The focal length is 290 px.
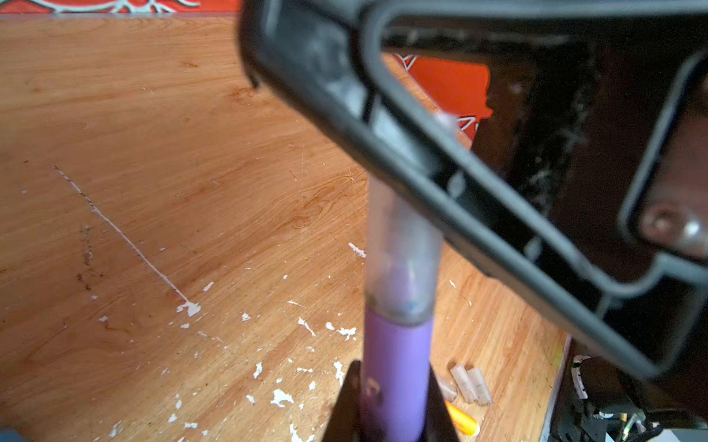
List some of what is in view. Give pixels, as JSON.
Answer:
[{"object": "purple pen", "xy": [395, 355]}]

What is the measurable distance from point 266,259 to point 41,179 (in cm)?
19.7

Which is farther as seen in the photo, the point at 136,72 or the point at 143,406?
the point at 136,72

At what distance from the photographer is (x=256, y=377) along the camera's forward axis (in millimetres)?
262

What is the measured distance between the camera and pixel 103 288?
0.845 ft

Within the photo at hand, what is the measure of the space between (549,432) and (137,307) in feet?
1.499

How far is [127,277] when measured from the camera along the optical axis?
0.267 m

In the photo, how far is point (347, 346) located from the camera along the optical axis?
0.300 metres

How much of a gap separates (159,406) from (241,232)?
14.8 centimetres

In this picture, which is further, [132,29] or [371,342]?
[132,29]

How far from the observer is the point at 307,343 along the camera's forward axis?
28.8cm

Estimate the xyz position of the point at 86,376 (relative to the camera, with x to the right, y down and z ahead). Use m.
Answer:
(-0.189, 0.103, 0.230)

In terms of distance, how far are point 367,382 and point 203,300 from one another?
25.3cm

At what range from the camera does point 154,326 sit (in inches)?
10.10

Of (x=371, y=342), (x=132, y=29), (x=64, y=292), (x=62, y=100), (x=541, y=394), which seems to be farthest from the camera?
(x=132, y=29)

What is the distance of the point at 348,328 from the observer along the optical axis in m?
0.309

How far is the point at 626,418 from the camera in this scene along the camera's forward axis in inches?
14.69

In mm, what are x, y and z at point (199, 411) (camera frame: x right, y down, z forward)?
(-118, 137, 240)
